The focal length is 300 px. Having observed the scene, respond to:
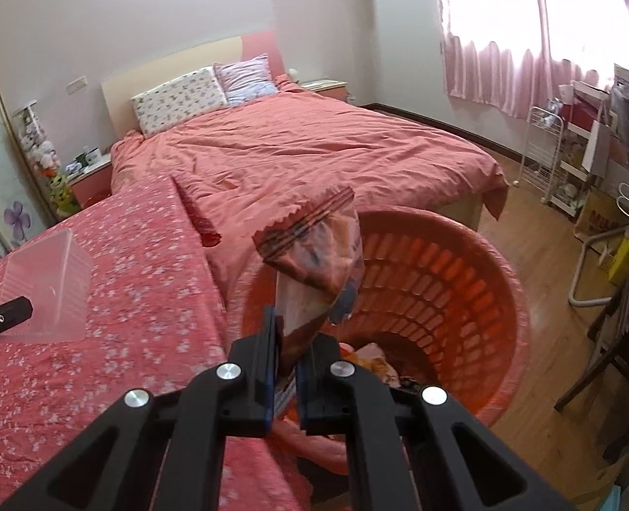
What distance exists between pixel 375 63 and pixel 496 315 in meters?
3.182

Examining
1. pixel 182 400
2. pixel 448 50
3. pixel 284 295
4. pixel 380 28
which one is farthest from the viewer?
pixel 380 28

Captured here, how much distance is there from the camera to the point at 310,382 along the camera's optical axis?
8.0 cm

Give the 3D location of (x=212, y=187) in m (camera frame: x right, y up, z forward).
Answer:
(-0.351, 0.235, 0.966)

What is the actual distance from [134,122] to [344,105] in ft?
5.083

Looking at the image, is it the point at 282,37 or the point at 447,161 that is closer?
the point at 447,161

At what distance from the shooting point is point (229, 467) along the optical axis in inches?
5.77

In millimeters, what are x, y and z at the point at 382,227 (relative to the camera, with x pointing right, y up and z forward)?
(81, 32, 350)

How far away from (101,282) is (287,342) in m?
0.314

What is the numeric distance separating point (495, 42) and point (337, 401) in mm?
2445

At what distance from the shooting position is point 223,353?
21.5 cm

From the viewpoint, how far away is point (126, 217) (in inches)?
15.58

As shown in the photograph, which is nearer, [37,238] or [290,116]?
[37,238]

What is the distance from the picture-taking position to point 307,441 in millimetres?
167

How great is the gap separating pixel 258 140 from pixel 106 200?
0.983m

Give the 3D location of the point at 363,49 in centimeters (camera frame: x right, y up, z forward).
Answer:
(55.9, 210.4, 251.6)

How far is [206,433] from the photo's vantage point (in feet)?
0.181

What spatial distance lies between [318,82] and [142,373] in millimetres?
2756

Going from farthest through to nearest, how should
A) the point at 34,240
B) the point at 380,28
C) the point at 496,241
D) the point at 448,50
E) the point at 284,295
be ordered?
1. the point at 380,28
2. the point at 448,50
3. the point at 496,241
4. the point at 34,240
5. the point at 284,295

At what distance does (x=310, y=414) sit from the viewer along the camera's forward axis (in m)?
0.069

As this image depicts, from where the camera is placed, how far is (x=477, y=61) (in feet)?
5.391

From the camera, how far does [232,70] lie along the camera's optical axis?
1.924 meters

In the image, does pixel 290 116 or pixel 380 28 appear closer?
pixel 290 116
